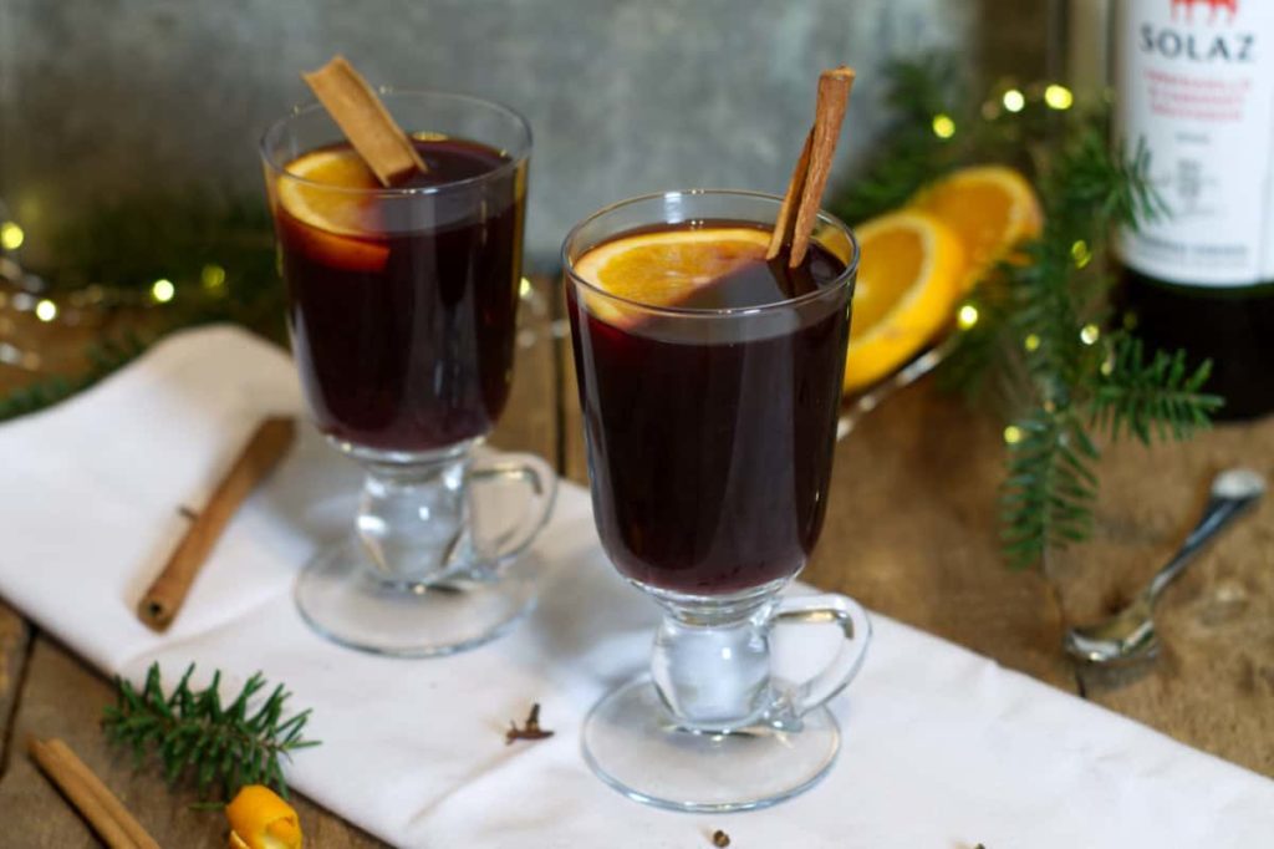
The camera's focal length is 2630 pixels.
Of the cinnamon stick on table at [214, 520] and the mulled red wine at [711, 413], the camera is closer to the mulled red wine.
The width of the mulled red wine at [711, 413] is 6.3 cm.
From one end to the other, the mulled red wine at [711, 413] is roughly 9.2 cm.
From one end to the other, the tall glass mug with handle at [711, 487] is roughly 15.6 cm.
